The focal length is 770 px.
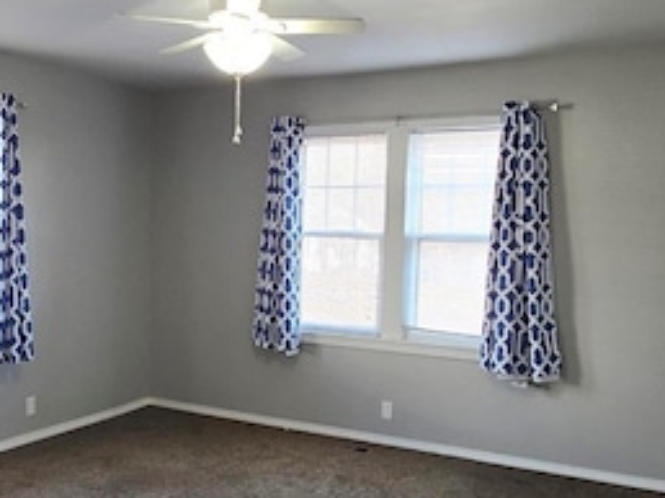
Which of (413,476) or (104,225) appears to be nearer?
(413,476)

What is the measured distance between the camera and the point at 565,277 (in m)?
4.86

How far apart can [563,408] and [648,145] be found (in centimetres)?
161

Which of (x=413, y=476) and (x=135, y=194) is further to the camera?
(x=135, y=194)

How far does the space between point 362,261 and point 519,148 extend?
132 cm

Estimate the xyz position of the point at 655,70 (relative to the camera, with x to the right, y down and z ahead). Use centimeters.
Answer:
(177, -99, 466)

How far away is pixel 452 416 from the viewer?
5137 mm

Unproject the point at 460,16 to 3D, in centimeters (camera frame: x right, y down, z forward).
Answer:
(60, -113, 396)

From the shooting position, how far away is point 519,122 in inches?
189

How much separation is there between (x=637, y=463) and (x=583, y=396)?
1.53 feet

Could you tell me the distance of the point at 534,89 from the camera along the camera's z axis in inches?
194

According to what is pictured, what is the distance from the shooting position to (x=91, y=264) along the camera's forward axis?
17.9 feet

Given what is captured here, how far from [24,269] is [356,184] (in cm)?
233

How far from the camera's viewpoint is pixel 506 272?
480cm

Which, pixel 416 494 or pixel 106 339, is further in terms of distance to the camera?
pixel 106 339

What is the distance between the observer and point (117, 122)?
5.67 m

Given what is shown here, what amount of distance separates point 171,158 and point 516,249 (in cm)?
276

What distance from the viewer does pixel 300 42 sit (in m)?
4.45

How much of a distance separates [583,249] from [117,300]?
10.8ft

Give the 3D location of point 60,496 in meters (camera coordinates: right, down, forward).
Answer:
(-1.48, 1.34, 3.95)

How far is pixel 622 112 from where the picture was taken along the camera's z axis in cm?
473
